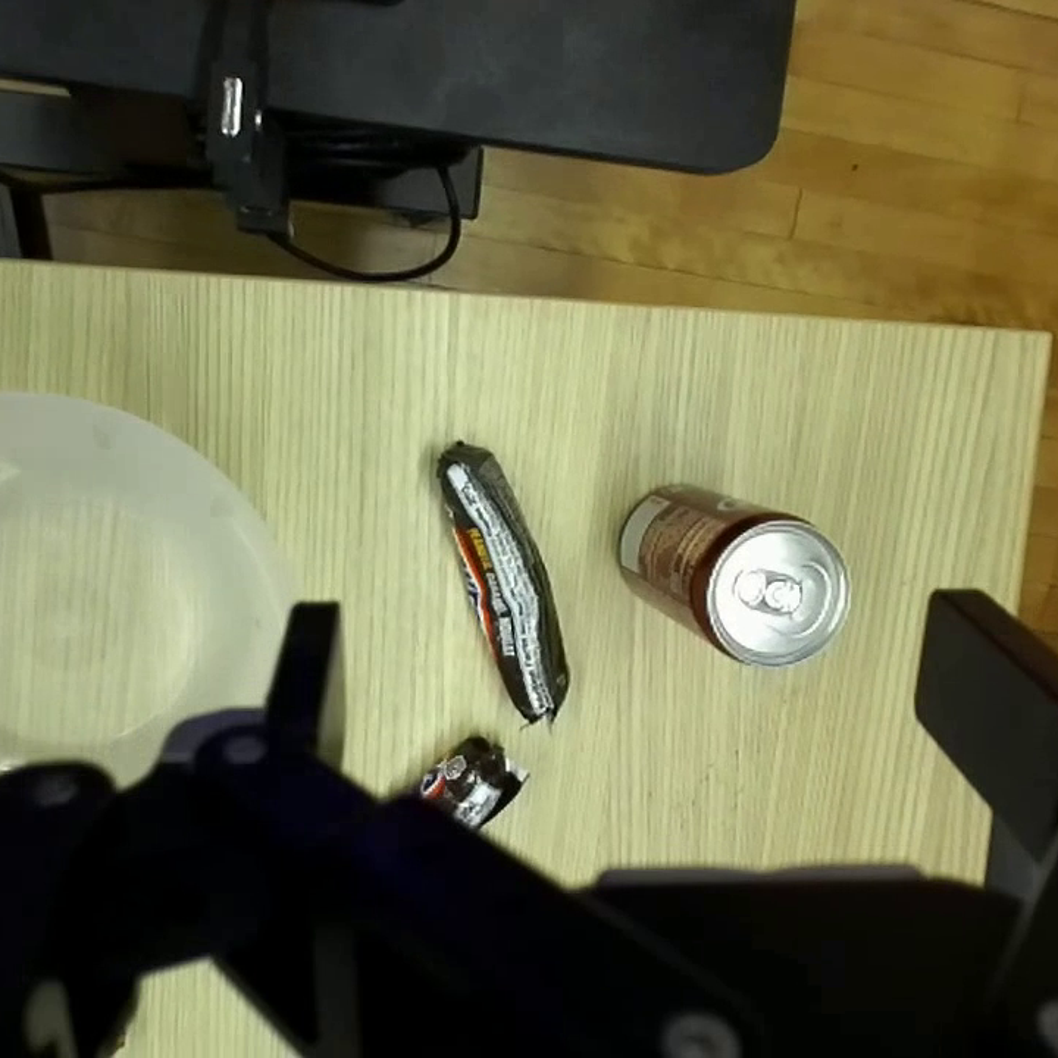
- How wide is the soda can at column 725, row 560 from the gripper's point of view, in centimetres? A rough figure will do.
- About 5 cm, judging by the image.
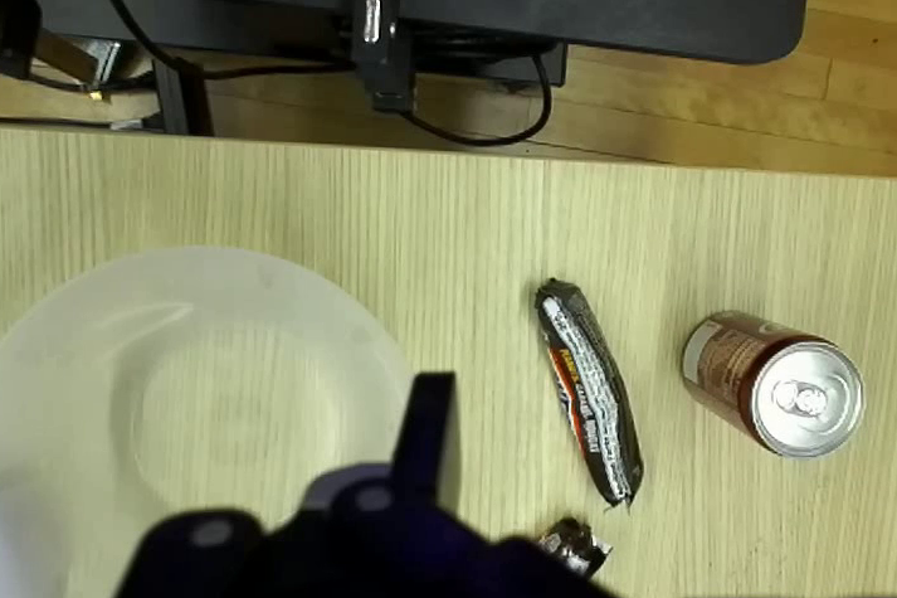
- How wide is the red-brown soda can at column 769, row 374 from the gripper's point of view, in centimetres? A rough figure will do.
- About 5 cm, judging by the image.
